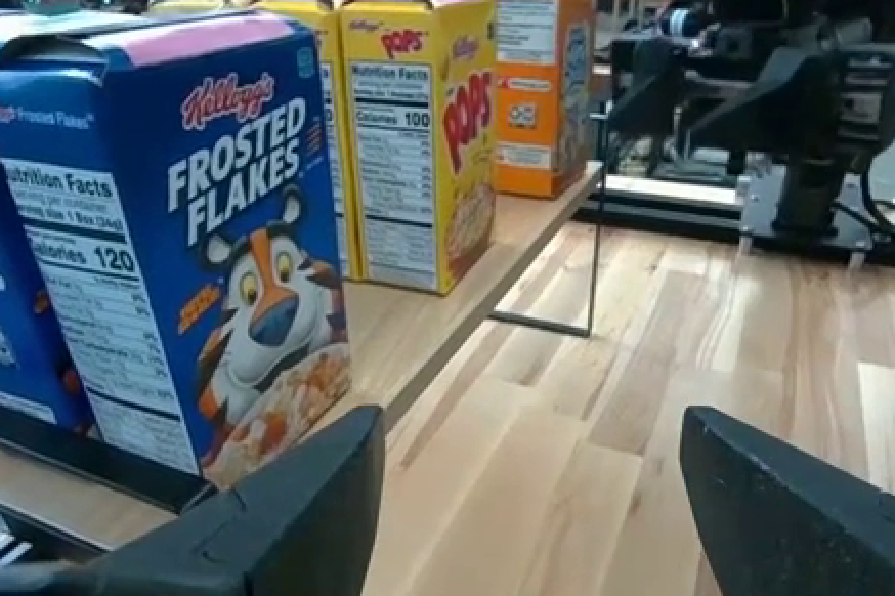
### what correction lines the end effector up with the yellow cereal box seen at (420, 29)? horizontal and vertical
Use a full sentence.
Getting the TCP in line with the yellow cereal box seen at (420, 29) takes 34 mm left and 74 mm up.

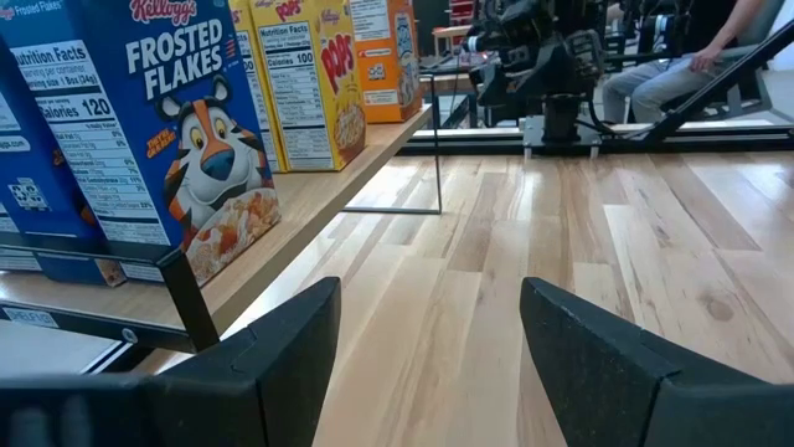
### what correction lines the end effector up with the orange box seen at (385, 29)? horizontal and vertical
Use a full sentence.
Getting the TCP in line with the orange box seen at (385, 29) takes 25 mm left and 101 mm up.

